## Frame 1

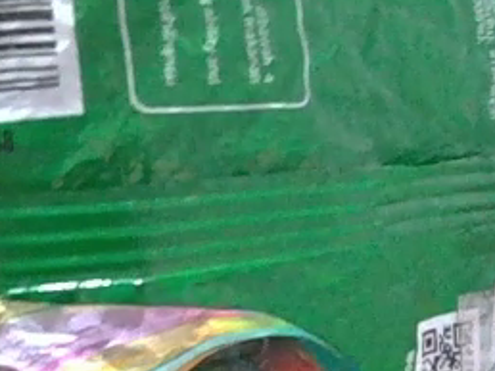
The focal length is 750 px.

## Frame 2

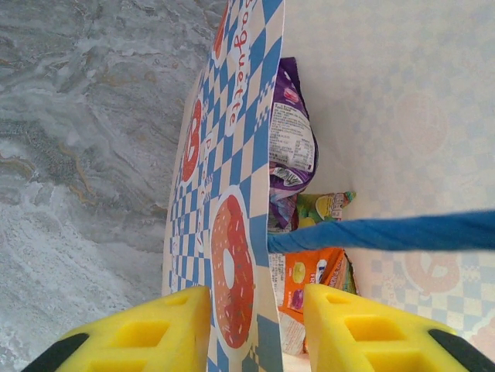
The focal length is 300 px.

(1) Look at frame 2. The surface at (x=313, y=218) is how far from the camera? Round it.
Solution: 31 centimetres, roughly.
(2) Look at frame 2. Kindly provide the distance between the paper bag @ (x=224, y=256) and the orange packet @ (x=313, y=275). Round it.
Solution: About 18 centimetres.
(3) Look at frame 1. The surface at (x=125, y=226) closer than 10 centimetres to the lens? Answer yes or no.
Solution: Yes.
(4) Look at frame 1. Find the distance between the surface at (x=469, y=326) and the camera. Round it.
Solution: About 9 centimetres.
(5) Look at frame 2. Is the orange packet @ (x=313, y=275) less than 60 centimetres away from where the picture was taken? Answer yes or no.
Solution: Yes.
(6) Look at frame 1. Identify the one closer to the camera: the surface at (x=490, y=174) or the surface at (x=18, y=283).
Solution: Closer: the surface at (x=18, y=283)
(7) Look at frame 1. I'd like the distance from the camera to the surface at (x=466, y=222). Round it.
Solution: It's about 9 centimetres away.
